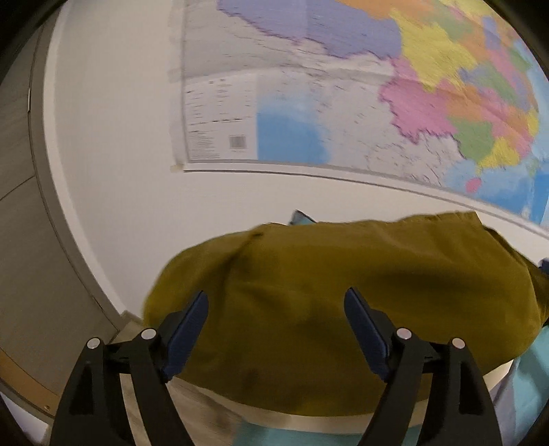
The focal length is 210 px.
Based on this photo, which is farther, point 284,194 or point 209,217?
point 209,217

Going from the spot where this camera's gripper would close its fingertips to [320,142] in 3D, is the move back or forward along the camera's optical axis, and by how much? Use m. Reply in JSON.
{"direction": "forward", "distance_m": 0.206}

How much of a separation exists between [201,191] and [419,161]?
484 millimetres

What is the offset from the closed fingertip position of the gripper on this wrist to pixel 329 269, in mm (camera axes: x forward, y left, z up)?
(56, -50, 3)

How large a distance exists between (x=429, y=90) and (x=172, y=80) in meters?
0.55

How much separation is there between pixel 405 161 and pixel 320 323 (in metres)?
0.29

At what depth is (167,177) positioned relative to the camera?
53.5cm

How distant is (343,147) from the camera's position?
12.73 inches

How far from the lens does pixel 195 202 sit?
0.53 meters

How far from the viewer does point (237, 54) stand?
0.962ft

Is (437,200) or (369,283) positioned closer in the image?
(369,283)

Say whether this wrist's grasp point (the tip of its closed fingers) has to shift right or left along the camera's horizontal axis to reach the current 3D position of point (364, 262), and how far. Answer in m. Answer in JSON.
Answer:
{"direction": "right", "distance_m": 0.082}

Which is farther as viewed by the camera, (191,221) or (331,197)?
(191,221)

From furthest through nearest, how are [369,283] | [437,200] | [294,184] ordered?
[294,184], [437,200], [369,283]

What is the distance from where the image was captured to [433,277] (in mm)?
159

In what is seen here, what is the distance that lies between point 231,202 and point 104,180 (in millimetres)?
629

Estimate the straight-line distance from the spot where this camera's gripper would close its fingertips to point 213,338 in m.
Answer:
0.08

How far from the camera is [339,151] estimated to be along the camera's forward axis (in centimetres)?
33.0

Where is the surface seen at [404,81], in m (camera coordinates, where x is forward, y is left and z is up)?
(0.214, -0.200, 0.236)

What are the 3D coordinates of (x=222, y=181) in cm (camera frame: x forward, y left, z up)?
(47.0, 12.1, 12.3)

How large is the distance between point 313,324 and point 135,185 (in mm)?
715

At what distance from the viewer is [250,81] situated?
319 mm

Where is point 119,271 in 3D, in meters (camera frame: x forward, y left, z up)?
(0.794, 0.739, -0.172)

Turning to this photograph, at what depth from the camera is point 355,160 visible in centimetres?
32.6

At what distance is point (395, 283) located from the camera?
0.17 meters

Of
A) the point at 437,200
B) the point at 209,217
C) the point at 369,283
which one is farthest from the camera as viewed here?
the point at 209,217

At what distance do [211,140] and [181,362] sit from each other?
455 mm
